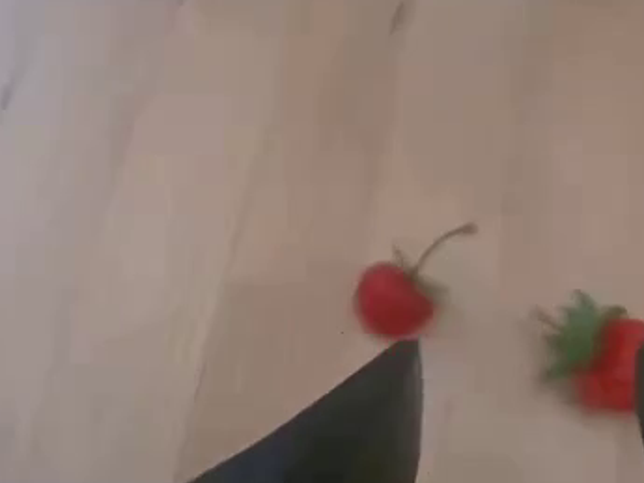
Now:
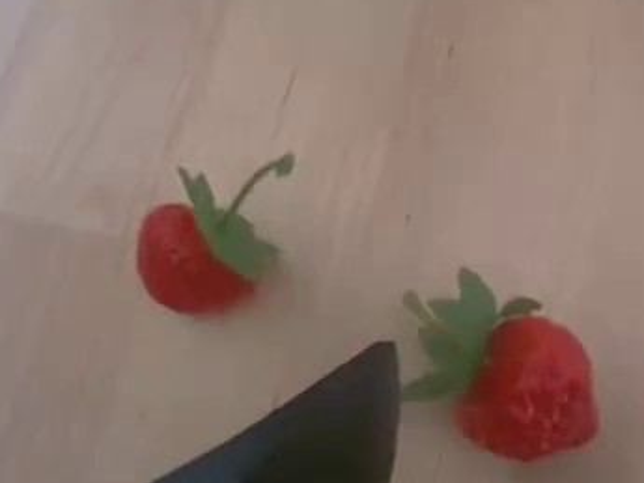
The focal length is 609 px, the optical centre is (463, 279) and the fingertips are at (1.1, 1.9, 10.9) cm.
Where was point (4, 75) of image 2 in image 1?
[245, 195]
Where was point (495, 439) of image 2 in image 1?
[605, 399]
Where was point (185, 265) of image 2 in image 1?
[396, 301]
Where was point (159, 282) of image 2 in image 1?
[375, 315]
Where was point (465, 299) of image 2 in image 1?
[581, 308]
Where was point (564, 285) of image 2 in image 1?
[633, 297]
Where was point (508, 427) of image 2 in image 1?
[615, 391]
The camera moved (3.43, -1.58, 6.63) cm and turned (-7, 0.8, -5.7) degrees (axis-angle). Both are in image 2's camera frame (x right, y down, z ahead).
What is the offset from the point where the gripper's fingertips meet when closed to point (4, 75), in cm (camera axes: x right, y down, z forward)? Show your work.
Same point in image 1: (245, 195)
Lens distortion: small
With the camera's turn undone = (245, 195) rotated by (7, -0.8, 5.7) degrees = (243, 94)
Shift in x = 243 - 4 = 239 px
Pixels from centre = 243 - 463 = -220 px
Depth = (focal length * move right - pixels from centre * move ahead) / shift = (609 * 3.43 - (-220) * 6.63) / 239 = (2088.87 - (-1458.6)) / 239 = 3547.47 / 239 = 14.8 cm
Right of the camera ~ -11.3 cm
Down from the camera ~ -5.1 cm
From the fingertips = (right, down, depth) - fingertips = (-11.3, -5.1, 14.8) - (1.1, 1.9, 10.9) = (-12.4, -7.0, 3.9) cm
Is that point where the fingertips would close? no
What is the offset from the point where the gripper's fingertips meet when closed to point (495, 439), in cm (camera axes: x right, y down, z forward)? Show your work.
Same point in image 1: (605, 399)
Lens distortion: small
With the camera's turn undone = (605, 399) rotated by (7, -0.8, 5.7) degrees = (585, 336)
Shift in y = 336 - 439 = -103 px
Pixels from centre = 336 - 279 = 57 px
Depth = (focal length * move down - pixels from centre * move ahead) / shift = (609 * (-1.58) - 57 * 6.63) / (-103) = (-962.22 - 377.91) / (-103) = -1340.13 / (-103) = 13.0 cm
Right of the camera = (x - centre x) * depth / focal length = (495 - 463) * 13.0 / 609 = 0.7 cm
Down from the camera = (y - centre y) * depth / focal length = (439 - 279) * 13.0 / 609 = 3.4 cm
From the fingertips = (right, down, depth) - fingertips = (0.7, 3.4, 13.0) - (1.1, 1.9, 10.9) = (-0.4, 1.5, 2.1) cm
Is that point where the fingertips would close? no
